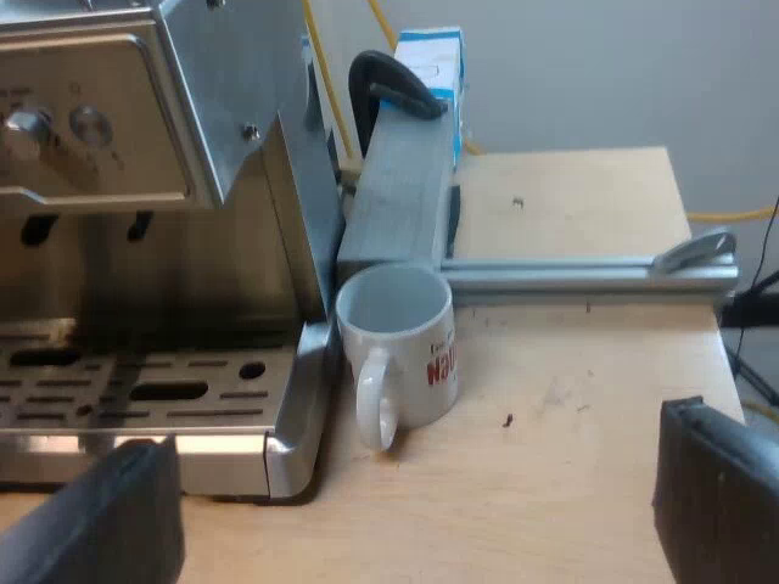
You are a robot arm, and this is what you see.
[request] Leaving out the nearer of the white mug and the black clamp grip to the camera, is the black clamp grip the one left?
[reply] yes
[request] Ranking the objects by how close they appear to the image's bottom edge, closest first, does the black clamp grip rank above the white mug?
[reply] no
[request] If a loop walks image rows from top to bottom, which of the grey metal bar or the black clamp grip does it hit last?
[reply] the grey metal bar
